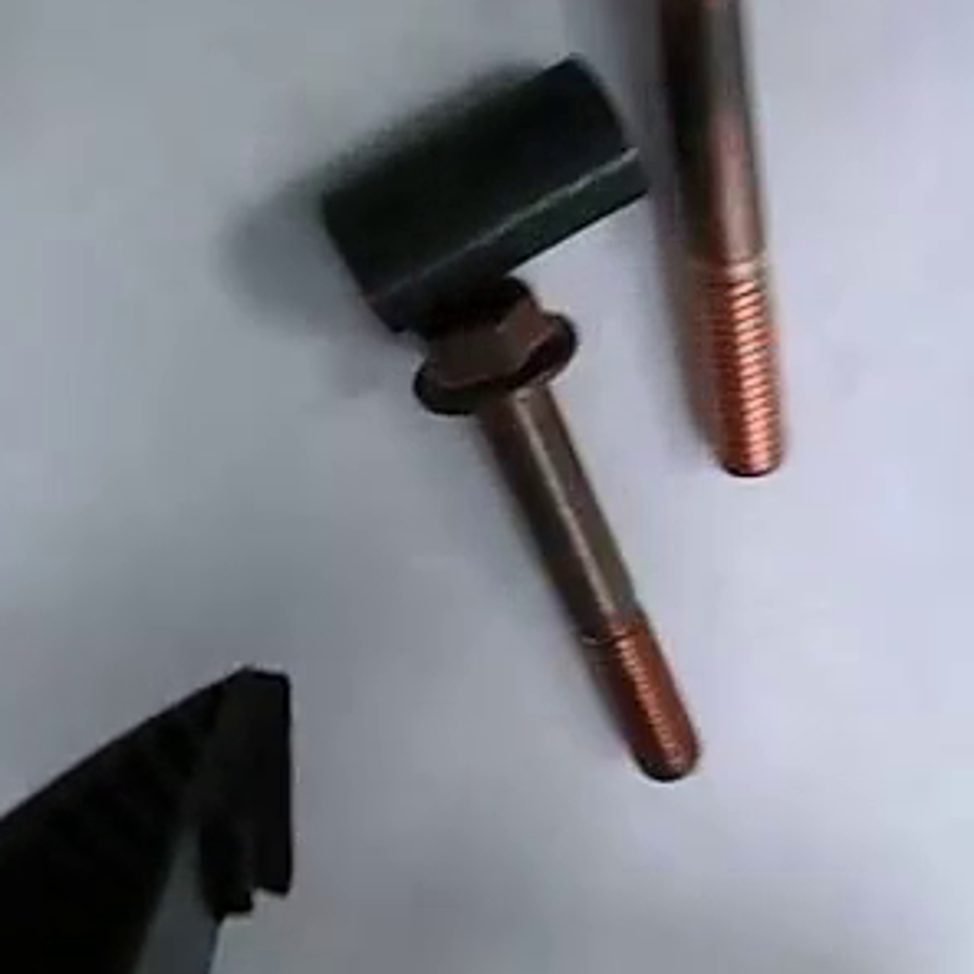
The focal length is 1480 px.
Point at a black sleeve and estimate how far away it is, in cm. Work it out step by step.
Location: (485, 195)
Endpoints: (350, 272), (614, 104)
Size in the image = sqrt((614 - 350)^2 + (272 - 104)^2) = 313 px
Real size ≈ 3.6 cm
Depth = focal length * real size / size in the image = 1480 * 3.6 / 313 = 17.0 cm
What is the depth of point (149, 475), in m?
0.190
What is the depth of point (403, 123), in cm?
17.8
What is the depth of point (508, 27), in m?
0.176
